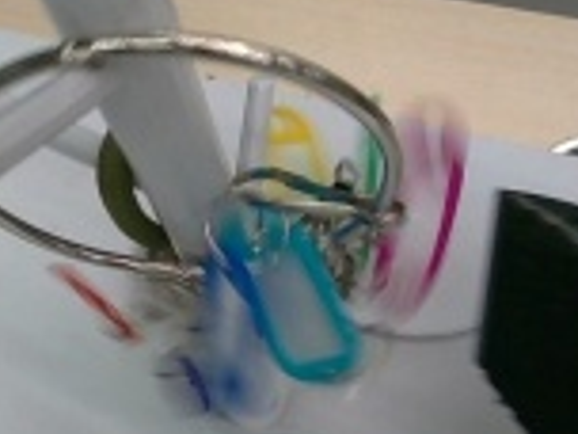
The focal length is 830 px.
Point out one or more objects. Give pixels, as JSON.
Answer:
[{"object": "metal ring", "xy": [165, 150]}, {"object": "blue tag", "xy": [290, 314]}]

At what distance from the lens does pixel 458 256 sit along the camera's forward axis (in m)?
0.318

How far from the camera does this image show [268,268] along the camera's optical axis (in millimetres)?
199

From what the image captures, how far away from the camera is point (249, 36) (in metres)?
0.395

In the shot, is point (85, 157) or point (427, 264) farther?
point (85, 157)

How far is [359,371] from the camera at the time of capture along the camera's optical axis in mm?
289

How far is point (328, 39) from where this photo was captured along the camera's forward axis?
0.391 meters

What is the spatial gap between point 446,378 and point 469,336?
1.7cm

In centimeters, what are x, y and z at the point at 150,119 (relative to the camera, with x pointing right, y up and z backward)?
(-2.7, 1.9, -15.8)

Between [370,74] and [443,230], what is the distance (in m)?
0.096

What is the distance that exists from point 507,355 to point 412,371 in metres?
0.177

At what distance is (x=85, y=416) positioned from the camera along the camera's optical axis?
30.3cm

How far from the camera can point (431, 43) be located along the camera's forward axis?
387 mm

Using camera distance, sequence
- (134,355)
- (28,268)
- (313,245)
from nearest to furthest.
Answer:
(313,245) < (134,355) < (28,268)

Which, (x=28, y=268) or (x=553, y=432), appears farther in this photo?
(x=28, y=268)

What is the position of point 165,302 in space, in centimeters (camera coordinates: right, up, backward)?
(-4.9, -3.4, -32.1)

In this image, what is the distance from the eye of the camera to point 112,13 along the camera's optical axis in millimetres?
134

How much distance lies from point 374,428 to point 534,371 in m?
0.182
